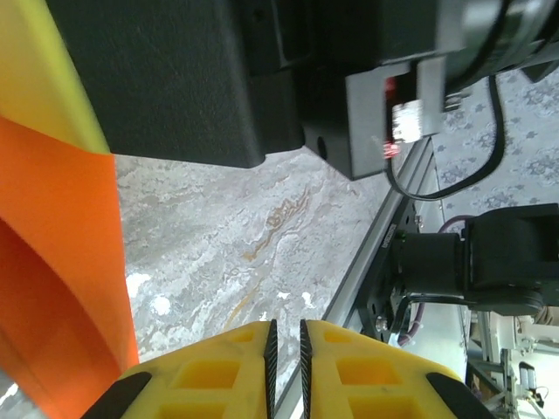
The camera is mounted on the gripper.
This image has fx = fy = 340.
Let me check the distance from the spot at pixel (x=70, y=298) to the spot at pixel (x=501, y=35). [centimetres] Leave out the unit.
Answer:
14.5
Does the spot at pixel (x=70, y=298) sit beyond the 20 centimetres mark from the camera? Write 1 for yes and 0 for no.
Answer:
0
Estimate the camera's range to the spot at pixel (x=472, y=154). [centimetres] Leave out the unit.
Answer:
57.8
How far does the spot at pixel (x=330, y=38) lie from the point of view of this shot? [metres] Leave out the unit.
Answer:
0.072
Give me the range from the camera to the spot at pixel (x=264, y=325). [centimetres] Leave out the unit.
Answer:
8.4
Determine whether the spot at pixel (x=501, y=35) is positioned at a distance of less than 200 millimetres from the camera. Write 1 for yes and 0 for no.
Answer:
1
